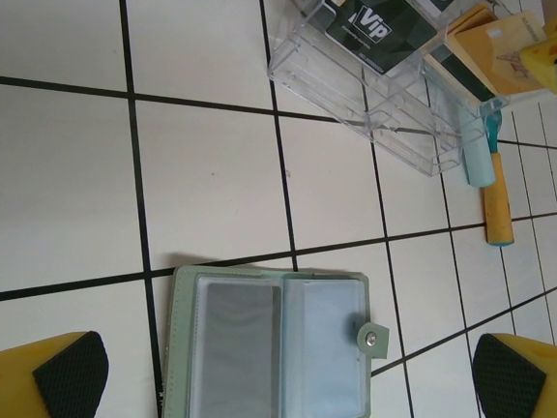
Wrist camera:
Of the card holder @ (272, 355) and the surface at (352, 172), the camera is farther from the surface at (352, 172).
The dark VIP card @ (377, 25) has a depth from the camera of 26.3 centimetres.
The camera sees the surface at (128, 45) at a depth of 21.8 centimetres.
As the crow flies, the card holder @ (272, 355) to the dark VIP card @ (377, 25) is 23.0 centimetres.
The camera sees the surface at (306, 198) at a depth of 27.7 centimetres.
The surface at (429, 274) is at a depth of 34.9 centimetres.
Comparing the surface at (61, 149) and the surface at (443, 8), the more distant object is the surface at (443, 8).
